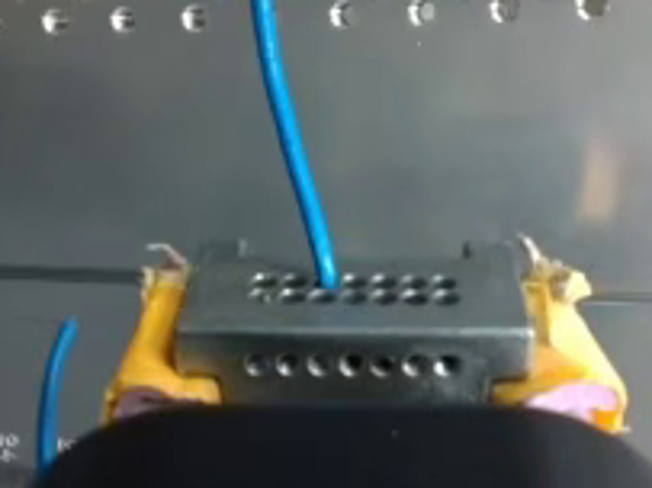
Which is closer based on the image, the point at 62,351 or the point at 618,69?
the point at 618,69

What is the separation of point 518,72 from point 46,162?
0.145 m

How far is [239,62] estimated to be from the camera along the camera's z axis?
0.276m

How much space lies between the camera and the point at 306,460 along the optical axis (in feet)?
0.272

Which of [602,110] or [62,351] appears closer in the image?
[602,110]

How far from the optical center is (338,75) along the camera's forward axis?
0.883 ft

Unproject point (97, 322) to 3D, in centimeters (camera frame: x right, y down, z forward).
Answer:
(-7.2, 2.5, 30.7)

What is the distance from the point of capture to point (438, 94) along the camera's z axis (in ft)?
0.860

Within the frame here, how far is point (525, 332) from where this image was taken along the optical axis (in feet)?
0.377

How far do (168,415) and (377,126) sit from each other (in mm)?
189

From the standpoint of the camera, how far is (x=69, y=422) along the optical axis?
1.042ft

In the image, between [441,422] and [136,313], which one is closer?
[441,422]

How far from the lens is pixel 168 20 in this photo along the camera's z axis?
28.0 centimetres

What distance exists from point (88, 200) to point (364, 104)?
9.2cm

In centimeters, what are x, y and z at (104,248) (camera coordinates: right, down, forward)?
(-6.8, 0.2, 30.1)

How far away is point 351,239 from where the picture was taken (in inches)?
10.97

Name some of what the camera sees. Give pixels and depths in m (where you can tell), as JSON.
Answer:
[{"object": "grey connector", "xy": [348, 290], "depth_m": 0.123}, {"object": "blue cable", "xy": [281, 94]}]

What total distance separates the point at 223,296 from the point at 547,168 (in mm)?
156
